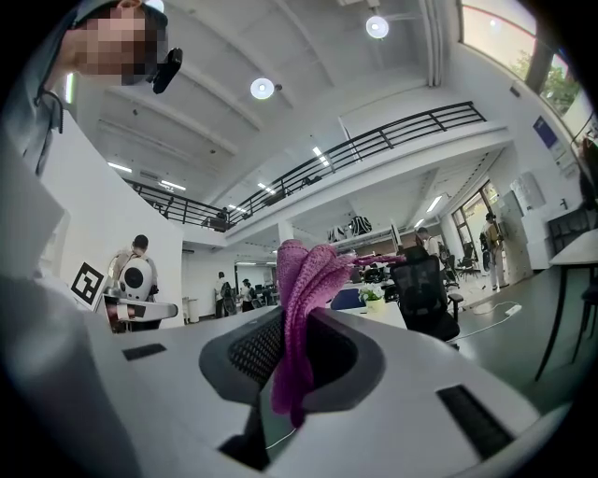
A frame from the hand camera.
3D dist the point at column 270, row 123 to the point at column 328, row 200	409.2 centimetres
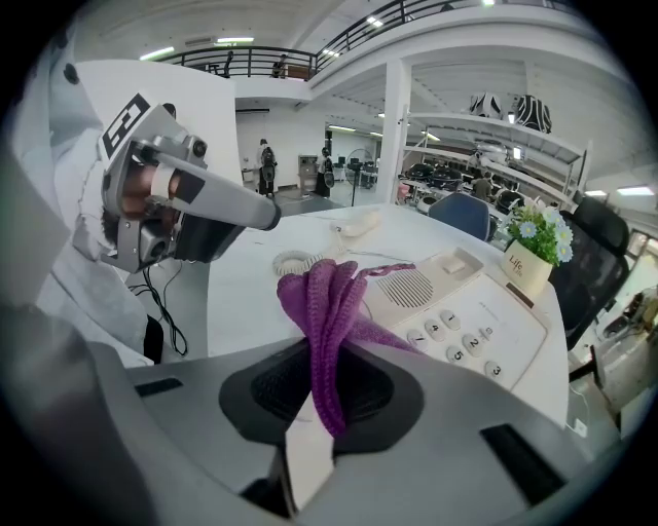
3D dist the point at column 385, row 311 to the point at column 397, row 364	7.8 centimetres
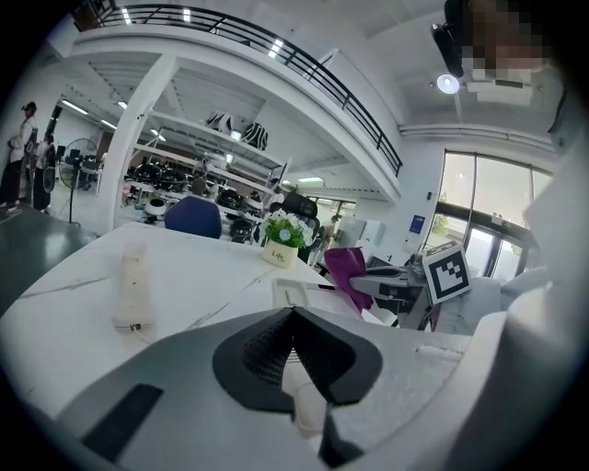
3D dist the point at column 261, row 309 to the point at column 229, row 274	13.0 centimetres
